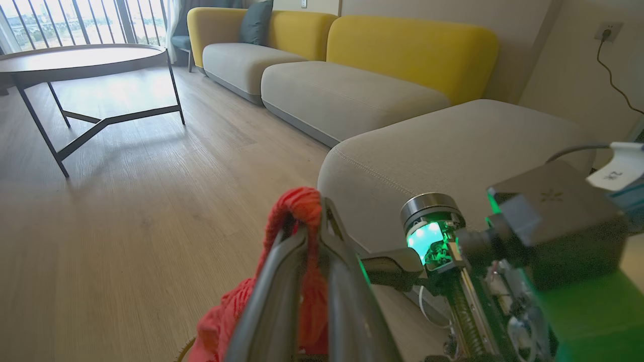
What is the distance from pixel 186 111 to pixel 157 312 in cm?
152.5

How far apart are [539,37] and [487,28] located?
265 mm

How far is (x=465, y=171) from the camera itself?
1.932ft

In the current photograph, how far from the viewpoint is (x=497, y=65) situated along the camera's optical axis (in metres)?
1.409

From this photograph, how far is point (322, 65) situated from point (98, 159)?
4.543 ft

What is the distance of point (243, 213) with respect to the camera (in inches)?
37.32

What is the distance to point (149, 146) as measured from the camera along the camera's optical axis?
4.393 feet

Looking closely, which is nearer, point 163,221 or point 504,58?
point 163,221

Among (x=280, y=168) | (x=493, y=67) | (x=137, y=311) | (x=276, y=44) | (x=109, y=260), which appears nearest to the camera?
(x=137, y=311)

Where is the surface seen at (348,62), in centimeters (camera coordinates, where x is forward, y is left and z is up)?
(178.3, -20.9, 80.9)

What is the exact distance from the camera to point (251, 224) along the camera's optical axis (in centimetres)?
90.5

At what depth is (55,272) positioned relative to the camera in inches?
27.43

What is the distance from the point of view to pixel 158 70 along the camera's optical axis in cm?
273.6

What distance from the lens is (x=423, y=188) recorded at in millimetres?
549

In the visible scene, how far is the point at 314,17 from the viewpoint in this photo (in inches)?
77.14

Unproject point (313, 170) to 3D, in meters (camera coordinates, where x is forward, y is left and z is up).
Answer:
(1.227, 0.033, 0.016)

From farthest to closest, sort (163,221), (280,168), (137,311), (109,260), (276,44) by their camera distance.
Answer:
(276,44)
(280,168)
(163,221)
(109,260)
(137,311)

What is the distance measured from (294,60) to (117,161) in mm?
1342

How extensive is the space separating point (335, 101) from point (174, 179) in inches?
32.70

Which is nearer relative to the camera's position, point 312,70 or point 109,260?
point 109,260

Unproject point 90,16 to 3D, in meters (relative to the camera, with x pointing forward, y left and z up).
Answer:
(2.698, 2.631, 1.808)

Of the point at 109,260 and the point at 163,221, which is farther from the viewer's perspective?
the point at 163,221

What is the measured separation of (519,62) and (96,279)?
6.849 ft
